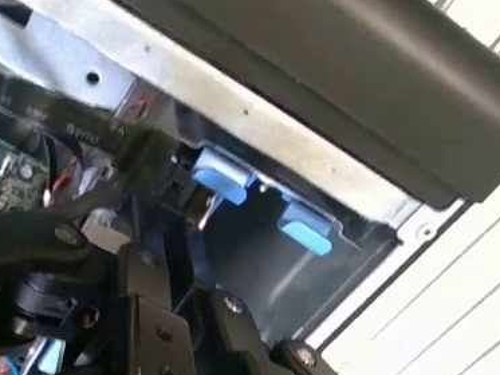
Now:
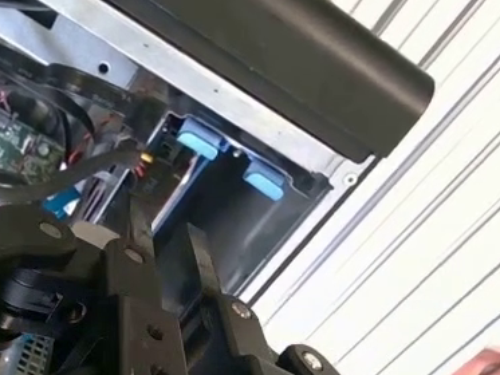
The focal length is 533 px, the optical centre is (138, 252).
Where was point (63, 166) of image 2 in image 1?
[47, 193]
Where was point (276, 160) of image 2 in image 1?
[324, 203]
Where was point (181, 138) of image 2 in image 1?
[197, 175]
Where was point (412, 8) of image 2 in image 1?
[465, 3]
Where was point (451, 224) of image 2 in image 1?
[499, 254]
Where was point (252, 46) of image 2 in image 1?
[301, 50]
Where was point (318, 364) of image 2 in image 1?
on the gripper
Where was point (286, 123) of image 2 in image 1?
[343, 158]
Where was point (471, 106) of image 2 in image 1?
out of view
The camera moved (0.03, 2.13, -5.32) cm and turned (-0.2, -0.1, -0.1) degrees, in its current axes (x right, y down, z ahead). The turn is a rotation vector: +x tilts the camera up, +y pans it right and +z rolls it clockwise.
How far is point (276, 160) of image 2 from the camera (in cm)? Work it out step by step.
Match in image 1: (324, 203)
Lens distortion: small
With the camera's turn undone = (324, 203) rotated by (0.2, 0.1, 0.1) degrees = (325, 201)
Shift in x = 325 − 276 = 49 px
Pixels from centre = 325 − 138 = 187 px
Depth = (focal length × move right − pixels from centre × move ahead) / shift = (533 × 0.03 − 187 × (-5.32)) / 49 = (15.99 − (-994.84)) / 49 = 1010.83 / 49 = 20.6 cm
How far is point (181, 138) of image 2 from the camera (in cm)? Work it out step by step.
Match in image 1: (197, 175)
Lens distortion: small
With the camera's turn undone = (197, 175) rotated by (0.2, 0.1, 0.1) degrees = (198, 173)
Shift in y = 173 − 138 = 35 px
Pixels from centre = 173 − 252 = -79 px
Depth = (focal length × move down − pixels from centre × move ahead) / shift = (533 × 2.13 − (-79) × (-5.32)) / 35 = (1135.29 − 420.28) / 35 = 715.01 / 35 = 20.4 cm
